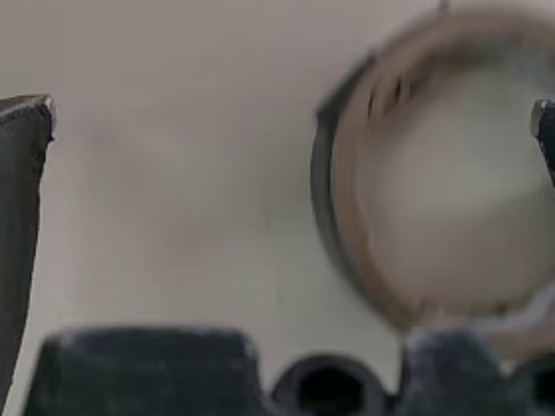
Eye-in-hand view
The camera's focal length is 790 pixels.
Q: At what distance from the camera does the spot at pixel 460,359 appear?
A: About 0.059 meters.
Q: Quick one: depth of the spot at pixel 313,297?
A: About 0.125 meters.
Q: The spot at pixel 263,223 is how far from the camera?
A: About 0.125 meters.
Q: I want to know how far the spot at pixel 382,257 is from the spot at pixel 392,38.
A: About 0.035 meters.
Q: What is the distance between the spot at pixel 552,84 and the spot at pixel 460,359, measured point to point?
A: About 0.076 meters.
